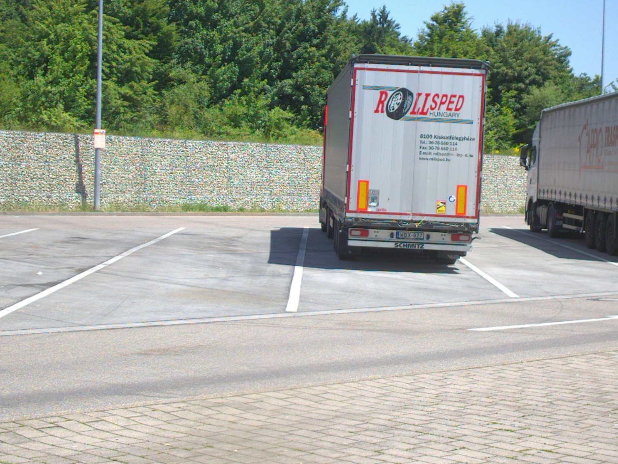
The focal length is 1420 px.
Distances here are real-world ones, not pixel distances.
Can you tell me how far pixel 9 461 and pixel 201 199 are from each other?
145 ft

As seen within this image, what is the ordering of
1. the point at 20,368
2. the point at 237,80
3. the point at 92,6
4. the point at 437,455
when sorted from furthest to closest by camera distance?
the point at 237,80, the point at 92,6, the point at 20,368, the point at 437,455

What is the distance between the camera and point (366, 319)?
1790cm

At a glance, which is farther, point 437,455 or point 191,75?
point 191,75

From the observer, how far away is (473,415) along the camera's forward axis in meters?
9.18

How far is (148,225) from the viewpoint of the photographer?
4001cm

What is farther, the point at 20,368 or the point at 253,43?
the point at 253,43

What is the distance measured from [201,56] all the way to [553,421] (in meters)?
48.1

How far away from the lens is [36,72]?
52.0 meters

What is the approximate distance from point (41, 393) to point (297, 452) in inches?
132

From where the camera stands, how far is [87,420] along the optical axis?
8.46m

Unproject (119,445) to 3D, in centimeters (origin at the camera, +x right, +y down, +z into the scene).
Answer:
(-105, 118, 790)

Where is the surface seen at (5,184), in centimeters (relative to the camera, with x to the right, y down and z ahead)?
(-980, -152, 4608)

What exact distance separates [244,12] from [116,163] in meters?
11.8

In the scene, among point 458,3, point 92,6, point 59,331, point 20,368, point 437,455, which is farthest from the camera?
point 458,3

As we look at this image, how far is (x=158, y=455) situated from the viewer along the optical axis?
768cm

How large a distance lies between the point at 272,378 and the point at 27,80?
40.0 metres

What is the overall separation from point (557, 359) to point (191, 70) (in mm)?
44686

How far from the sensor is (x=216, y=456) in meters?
7.62

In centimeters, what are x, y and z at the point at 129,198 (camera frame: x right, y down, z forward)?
(-622, -113, 4936)

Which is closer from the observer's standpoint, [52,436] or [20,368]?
[52,436]

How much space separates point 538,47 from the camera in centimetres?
7068

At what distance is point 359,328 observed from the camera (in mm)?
16567
